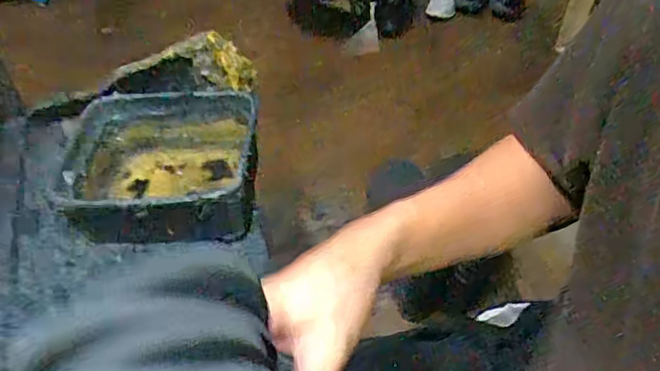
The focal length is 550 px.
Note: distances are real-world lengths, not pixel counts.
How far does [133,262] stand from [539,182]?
389mm

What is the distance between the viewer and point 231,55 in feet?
2.234

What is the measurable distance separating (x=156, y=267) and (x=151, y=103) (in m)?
0.191

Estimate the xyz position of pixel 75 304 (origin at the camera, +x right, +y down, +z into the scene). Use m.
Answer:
(-0.246, 0.115, 0.529)

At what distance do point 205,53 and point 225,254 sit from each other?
26.1cm

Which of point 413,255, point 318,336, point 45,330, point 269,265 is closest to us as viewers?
point 318,336

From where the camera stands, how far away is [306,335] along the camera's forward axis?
0.316 metres

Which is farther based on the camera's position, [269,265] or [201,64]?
[201,64]

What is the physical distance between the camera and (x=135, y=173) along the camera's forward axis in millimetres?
612

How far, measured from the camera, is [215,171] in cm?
61.9

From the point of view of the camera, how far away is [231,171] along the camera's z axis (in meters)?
0.620

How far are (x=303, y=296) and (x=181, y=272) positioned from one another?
26.8cm

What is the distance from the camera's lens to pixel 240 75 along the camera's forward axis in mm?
677

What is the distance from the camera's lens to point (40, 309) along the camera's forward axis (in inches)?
20.37

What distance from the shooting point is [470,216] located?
397 mm

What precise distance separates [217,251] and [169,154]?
138mm

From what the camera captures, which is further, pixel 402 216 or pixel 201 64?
pixel 201 64

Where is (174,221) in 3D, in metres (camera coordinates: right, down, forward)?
(-0.159, 0.037, 0.559)

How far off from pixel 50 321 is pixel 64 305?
1.9cm

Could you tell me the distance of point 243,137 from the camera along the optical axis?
64.9 centimetres

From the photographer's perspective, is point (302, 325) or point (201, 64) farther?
point (201, 64)

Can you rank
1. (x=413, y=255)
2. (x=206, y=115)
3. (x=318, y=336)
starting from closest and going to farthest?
(x=318, y=336)
(x=413, y=255)
(x=206, y=115)

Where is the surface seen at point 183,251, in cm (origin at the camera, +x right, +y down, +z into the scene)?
(-15.1, 6.7, 56.2)
